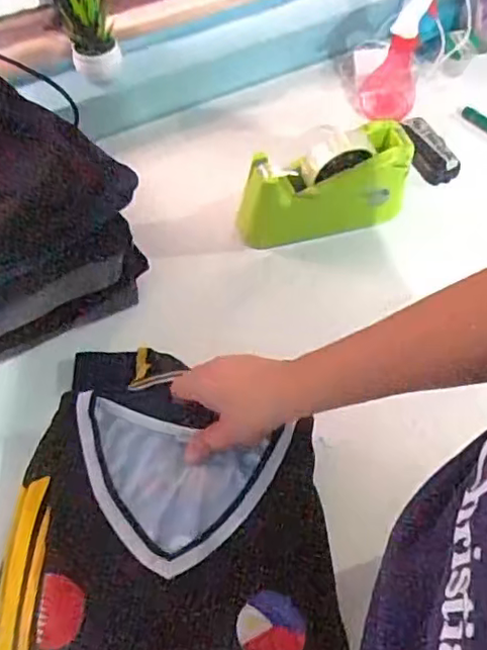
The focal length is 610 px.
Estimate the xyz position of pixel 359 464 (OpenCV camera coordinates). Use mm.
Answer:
(121, 146, 637)

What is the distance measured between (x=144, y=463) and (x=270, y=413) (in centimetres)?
11.5

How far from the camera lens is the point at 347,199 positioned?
0.71 m

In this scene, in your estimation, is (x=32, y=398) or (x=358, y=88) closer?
(x=32, y=398)

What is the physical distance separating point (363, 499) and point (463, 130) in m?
0.52

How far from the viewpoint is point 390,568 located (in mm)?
354

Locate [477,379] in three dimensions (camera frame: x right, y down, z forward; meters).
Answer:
(0.166, 0.039, 0.434)

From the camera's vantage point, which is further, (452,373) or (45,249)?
(45,249)

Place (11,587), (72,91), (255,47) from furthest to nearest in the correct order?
(255,47), (72,91), (11,587)

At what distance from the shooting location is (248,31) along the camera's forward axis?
2.805 feet

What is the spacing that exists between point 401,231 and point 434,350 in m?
0.35

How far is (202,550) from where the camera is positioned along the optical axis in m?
0.49

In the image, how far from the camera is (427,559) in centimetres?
35.2

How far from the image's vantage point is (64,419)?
0.53 m

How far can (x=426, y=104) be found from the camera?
830 mm

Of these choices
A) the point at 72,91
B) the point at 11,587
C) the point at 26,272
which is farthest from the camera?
the point at 72,91

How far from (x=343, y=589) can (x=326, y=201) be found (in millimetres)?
413

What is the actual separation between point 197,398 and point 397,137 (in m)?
0.40

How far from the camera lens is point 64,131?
0.59 metres

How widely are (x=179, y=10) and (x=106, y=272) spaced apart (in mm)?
419

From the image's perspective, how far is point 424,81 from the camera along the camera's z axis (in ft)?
2.76

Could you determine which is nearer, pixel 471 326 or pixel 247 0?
pixel 471 326

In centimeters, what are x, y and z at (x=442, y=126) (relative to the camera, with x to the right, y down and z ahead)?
(26.6, -26.5, 82.4)
